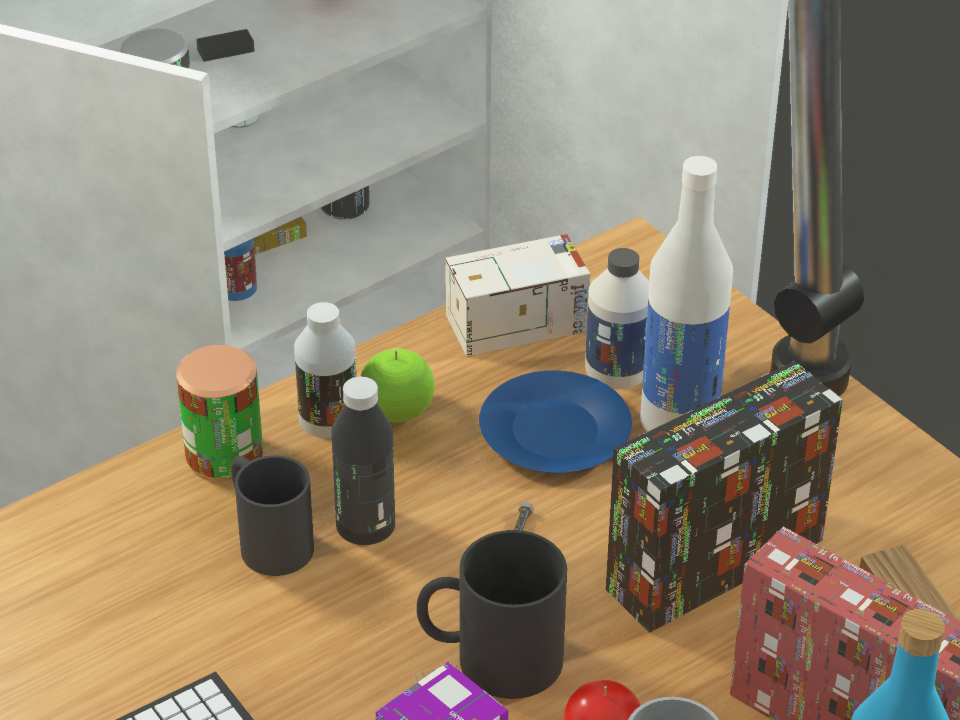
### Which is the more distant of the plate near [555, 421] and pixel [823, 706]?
plate near [555, 421]

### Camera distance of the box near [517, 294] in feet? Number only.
7.3

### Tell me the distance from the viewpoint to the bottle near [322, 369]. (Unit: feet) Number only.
6.9

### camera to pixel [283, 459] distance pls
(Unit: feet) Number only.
6.6

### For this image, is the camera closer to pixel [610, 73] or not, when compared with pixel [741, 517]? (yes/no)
no

